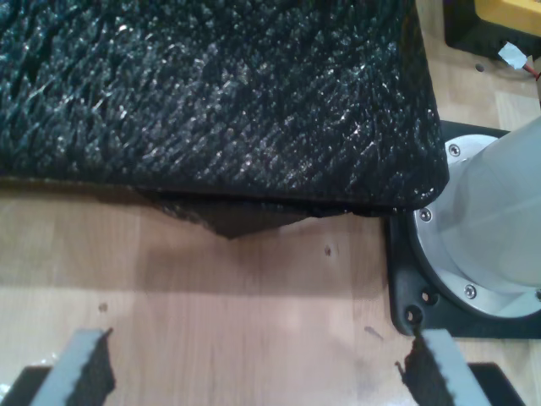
Now find how far point (48,293) is from the black crinkled mat at pixel (211,92). [inches] Answer in JSON.
Answer:
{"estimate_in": 5.3}
Which object lies further away from the lens, point (303,323) or point (363,153)? Answer in JSON.
Answer:
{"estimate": "point (303,323)"}
Looking at this photo, what's the depth of the black crinkled mat at pixel (211,92)? [inches] Answer in JSON.
Answer:
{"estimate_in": 8.2}
Report the depth value at point (363,348). [inches] Answer in JSON.
Answer:
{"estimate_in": 11.9}
